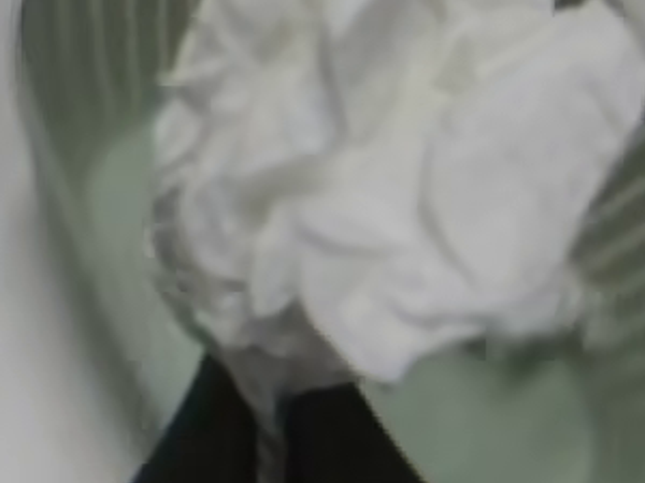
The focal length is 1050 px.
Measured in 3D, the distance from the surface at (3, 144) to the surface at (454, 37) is 27.5 cm.
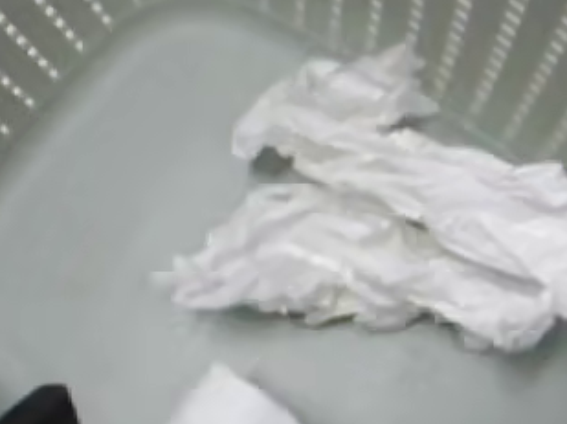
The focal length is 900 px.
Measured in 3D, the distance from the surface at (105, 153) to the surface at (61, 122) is 1.7 cm.
